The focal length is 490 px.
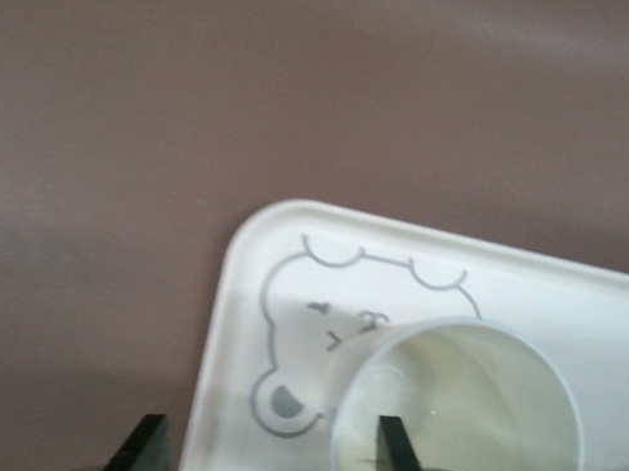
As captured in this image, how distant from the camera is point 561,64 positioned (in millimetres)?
246

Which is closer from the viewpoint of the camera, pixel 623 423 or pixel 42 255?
pixel 42 255

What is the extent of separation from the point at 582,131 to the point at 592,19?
0.185ft

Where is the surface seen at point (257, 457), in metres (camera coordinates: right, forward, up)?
(-0.024, 0.203, -0.095)

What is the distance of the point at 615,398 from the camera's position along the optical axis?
0.741 feet

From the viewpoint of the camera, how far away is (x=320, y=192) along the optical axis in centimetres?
22.3

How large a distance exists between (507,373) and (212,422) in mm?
121

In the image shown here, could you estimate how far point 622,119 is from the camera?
0.25m

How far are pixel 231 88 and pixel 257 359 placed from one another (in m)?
0.12

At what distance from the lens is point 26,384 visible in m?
0.20

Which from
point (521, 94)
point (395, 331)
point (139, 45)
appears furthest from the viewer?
point (521, 94)

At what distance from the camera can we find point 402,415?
0.21 m

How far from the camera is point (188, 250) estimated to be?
0.698 ft

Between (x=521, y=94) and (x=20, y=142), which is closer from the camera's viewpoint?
(x=20, y=142)

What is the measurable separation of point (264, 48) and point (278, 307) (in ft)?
0.38

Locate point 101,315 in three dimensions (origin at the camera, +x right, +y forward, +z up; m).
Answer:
(-0.091, 0.205, -0.034)

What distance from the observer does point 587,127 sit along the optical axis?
244mm

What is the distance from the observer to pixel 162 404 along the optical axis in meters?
0.20

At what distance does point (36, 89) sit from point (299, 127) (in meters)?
0.12

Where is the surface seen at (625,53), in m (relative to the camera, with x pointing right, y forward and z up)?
(0.153, 0.251, 0.089)

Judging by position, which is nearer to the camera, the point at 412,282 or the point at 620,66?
the point at 412,282

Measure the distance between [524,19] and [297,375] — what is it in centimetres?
20.0

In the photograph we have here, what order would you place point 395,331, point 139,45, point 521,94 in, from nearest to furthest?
point 395,331, point 139,45, point 521,94
